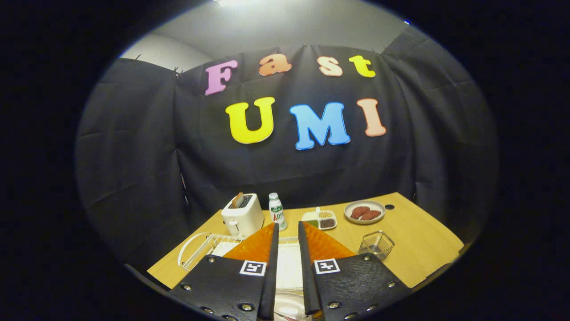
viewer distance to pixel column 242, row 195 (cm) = 64
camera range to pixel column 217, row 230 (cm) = 60
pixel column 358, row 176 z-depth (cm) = 87
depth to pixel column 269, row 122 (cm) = 85
